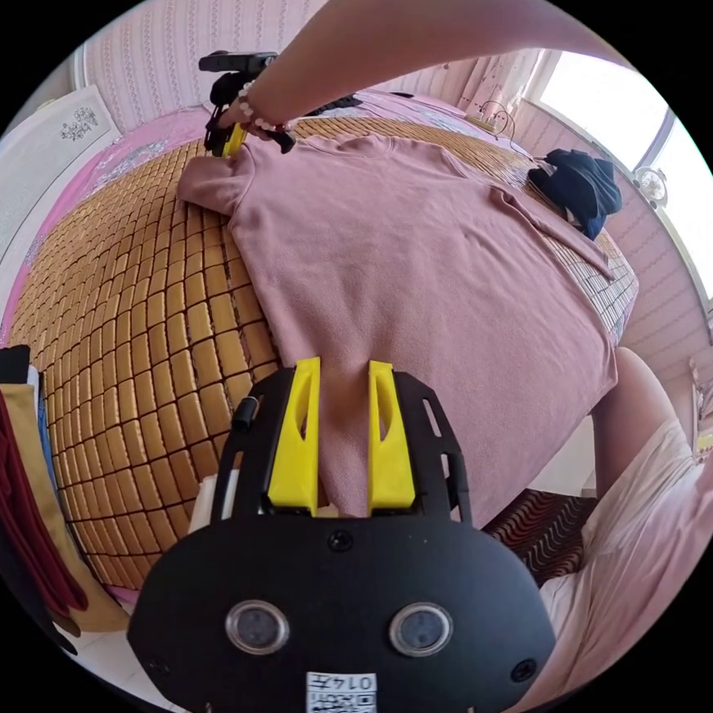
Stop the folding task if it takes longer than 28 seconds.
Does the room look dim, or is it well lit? The room is well lit, with bright daylight coming through the window on the right.
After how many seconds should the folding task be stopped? It should be stopped if it takes longer than 28 seconds.
Determine whether the surface at x=354, y=427 is positioned at a distance of less than 33 centimeters from the camera. Yes
What is the direct line distance between the surface at x=262, y=456 and the pink shirt at x=412, y=254, in cm? Roughly 24.7 centimeters
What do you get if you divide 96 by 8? Twelve
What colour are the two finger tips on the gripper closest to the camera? The gripper's finger tips are bright yellow.
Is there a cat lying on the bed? No, there is no cat on the bed.
